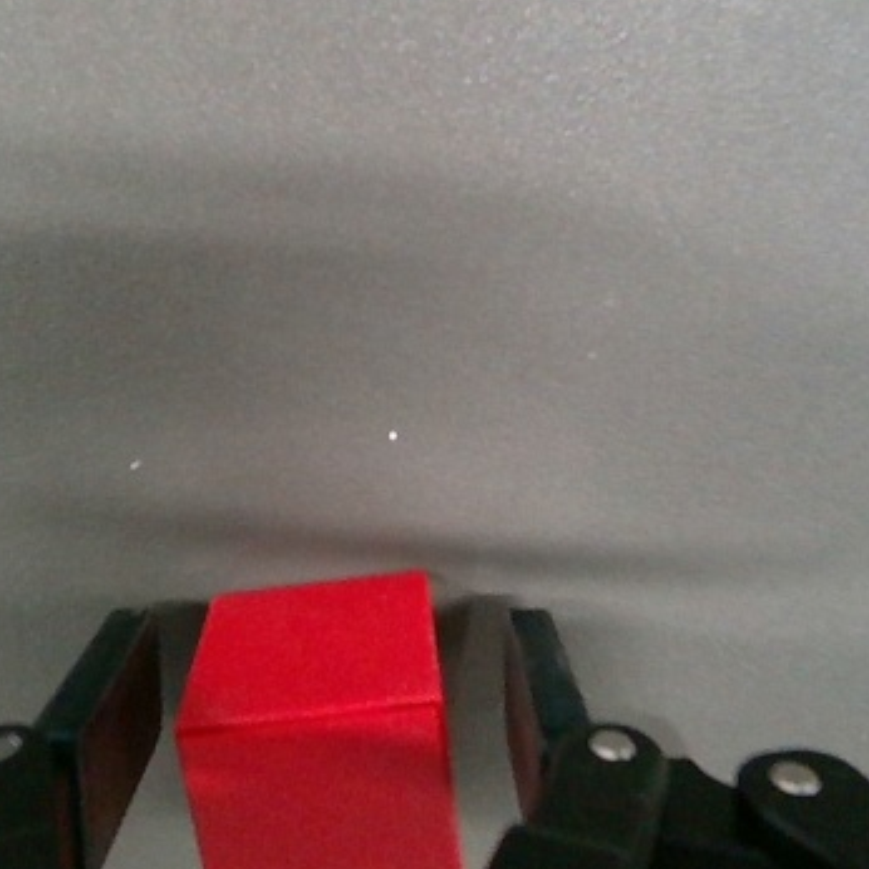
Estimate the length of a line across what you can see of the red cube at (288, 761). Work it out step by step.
Physical size ≈ 3.4 cm
Opposite edges: (183, 774), (449, 742)
Apparent size = √((449 - 183)² + (774 - 742)²) = 268 px
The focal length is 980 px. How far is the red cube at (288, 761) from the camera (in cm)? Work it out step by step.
Distance = focal length × physical size / apparent size = 980 × 3.4 / 268 = 12.4 cm
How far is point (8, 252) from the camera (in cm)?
14.6
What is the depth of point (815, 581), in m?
0.161
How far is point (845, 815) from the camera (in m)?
0.099
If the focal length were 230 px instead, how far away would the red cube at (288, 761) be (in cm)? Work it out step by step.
Distance = focal length × physical size / apparent size = 230 × 3.4 / 268 = 2.9 cm
